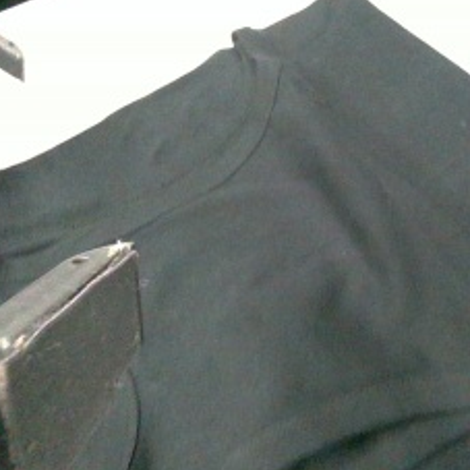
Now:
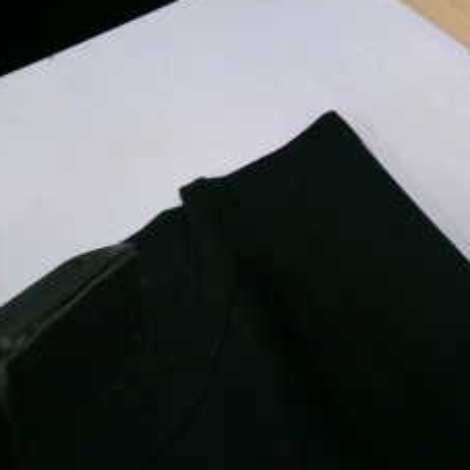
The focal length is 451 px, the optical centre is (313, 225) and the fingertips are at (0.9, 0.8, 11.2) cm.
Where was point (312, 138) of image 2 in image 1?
[329, 2]
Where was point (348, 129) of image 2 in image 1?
out of view
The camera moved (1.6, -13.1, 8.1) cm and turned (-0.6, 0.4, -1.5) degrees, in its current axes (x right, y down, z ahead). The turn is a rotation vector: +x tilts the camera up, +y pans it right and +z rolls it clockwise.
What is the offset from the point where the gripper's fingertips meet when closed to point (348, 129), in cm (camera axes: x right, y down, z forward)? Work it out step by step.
In image 1: out of view, so can't triangulate
Depth by eye ≈ 27.6 cm
Right of the camera = (x - centre x) * depth / focal length = (348 - 313) * 27.6 / 451 = 2.1 cm
Down from the camera = (y - centre y) * depth / focal length = (129 - 225) * 27.6 / 451 = -5.9 cm
From the fingertips = (right, down, depth) - fingertips = (2.1, -5.9, 27.6) - (0.9, 0.8, 11.2) = (1.2, -6.7, 16.4) cm
Would closing now pinch that exact spot? no
